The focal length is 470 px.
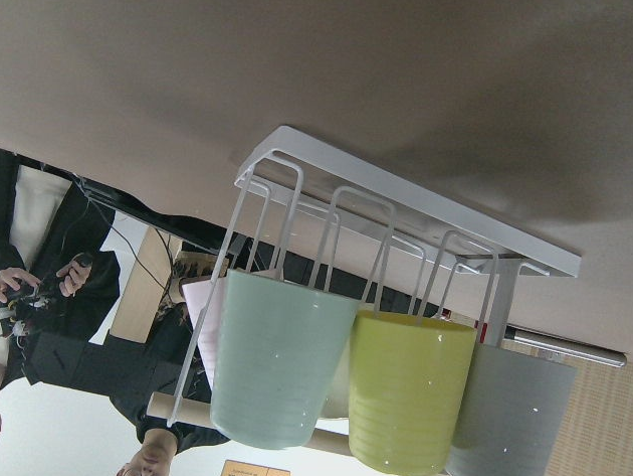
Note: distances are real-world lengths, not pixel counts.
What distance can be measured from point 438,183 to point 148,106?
0.183 meters

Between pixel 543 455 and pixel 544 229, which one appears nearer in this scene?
pixel 543 455

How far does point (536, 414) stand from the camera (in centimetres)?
26.3

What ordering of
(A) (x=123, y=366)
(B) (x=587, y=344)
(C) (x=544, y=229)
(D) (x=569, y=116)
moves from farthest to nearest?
(A) (x=123, y=366) > (B) (x=587, y=344) > (C) (x=544, y=229) > (D) (x=569, y=116)

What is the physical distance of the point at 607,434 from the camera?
1309mm

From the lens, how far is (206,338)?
32.2cm

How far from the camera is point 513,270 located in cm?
35.0

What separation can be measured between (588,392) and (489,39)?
4.927ft

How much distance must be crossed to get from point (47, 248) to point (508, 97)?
1.526m

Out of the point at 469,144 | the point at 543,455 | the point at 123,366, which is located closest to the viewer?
the point at 469,144

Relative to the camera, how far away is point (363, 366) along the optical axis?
26.0 centimetres

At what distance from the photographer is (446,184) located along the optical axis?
26.7 cm

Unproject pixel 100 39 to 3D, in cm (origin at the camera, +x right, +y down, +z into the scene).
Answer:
(-10.1, -9.3, 22.0)

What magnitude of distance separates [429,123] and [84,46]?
0.173 meters

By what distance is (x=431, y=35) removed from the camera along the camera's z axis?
0.147 metres

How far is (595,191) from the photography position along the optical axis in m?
0.218

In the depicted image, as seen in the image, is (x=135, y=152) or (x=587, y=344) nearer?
(x=135, y=152)

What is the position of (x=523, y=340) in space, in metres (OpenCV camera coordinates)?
(0.372, 0.184, 0.836)

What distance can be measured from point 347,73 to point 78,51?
0.493 ft

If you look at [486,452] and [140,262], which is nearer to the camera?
[486,452]

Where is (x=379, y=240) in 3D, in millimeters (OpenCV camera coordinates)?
(55, 2, 410)

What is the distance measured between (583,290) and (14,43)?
46.5 cm

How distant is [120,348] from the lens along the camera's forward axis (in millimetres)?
1232
